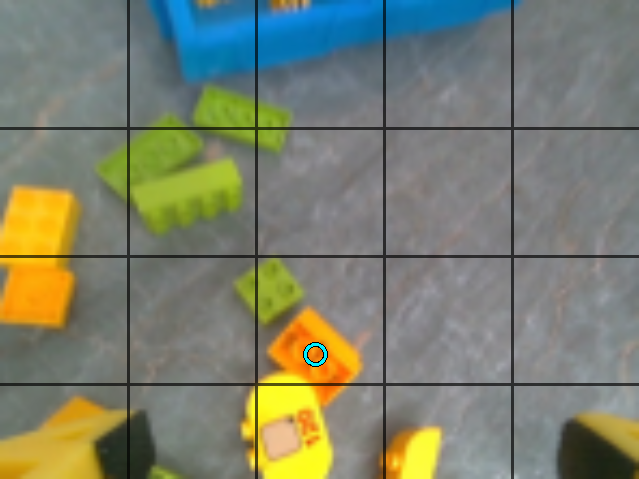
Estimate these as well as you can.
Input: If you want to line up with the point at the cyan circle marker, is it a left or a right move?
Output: left
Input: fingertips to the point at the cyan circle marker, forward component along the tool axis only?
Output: about 15 centimetres
